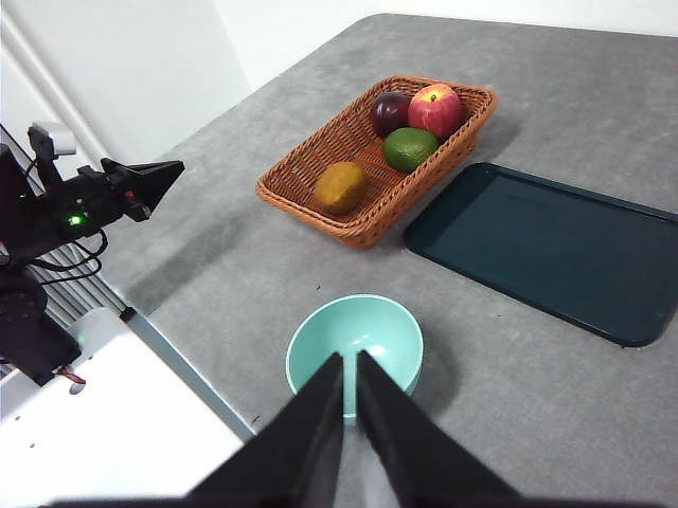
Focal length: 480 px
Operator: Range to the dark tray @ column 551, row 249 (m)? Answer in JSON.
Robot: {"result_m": 0.487}
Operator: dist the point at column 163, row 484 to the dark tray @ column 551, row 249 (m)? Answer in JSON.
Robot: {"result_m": 0.431}
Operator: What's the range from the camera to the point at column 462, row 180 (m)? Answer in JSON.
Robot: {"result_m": 0.595}
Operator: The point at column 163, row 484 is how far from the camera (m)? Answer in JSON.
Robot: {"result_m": 0.429}
